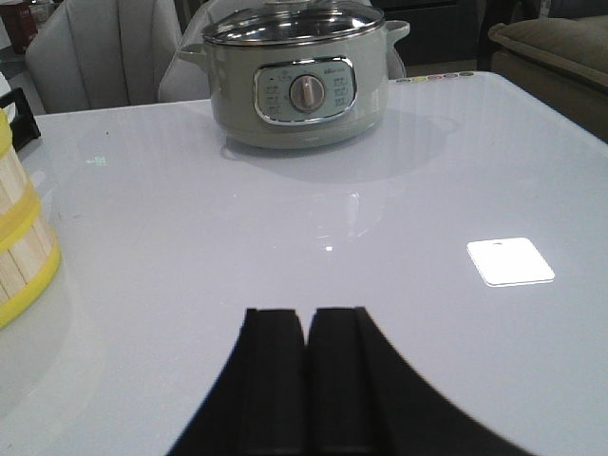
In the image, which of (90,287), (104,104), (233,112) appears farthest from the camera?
(104,104)

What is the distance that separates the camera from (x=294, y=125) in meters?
0.557

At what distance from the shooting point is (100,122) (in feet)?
2.589

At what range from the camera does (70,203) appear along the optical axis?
54.4 centimetres

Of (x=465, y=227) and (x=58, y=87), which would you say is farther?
(x=58, y=87)

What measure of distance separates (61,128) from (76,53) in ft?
2.718

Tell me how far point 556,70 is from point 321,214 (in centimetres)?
117.5

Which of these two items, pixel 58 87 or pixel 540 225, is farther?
pixel 58 87

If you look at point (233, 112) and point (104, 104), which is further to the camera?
point (104, 104)

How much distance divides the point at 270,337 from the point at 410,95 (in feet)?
2.407

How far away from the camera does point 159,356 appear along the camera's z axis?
1.082 ft

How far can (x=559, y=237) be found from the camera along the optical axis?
1.342ft

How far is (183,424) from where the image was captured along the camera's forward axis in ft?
0.925

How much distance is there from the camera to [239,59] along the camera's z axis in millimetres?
543

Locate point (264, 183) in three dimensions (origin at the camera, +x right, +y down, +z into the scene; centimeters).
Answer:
(-4.2, -3.9, 54.5)

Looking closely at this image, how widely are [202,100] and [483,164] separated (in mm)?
521

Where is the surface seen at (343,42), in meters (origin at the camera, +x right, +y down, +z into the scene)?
(0.049, -0.199, 0.536)

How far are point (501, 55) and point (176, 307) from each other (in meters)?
1.619

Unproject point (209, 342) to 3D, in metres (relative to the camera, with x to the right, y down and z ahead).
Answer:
(-0.065, 0.090, 0.336)

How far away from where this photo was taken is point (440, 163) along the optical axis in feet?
1.805

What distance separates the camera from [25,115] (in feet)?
2.369

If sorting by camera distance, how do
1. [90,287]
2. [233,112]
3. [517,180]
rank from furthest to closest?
[233,112]
[517,180]
[90,287]

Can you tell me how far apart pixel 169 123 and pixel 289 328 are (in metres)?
0.708
